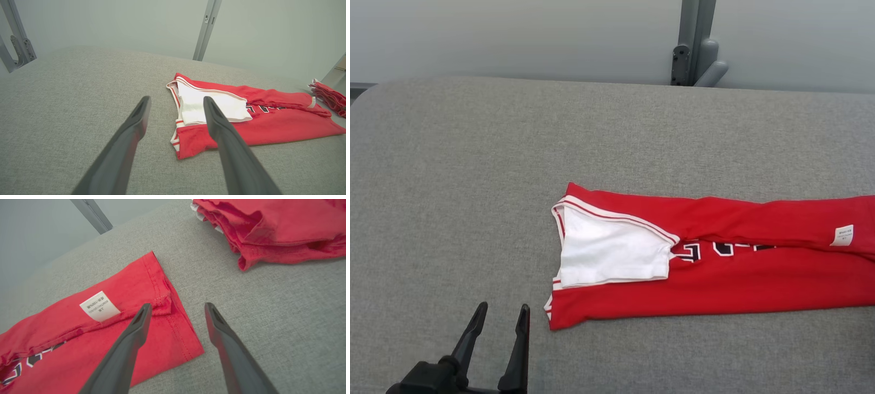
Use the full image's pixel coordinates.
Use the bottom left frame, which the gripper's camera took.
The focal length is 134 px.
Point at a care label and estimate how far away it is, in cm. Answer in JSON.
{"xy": [99, 306], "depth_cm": 13.7}
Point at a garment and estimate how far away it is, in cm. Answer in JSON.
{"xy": [80, 339], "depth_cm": 16.2}
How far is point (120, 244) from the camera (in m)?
0.259
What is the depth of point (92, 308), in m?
0.135
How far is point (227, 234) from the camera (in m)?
0.143
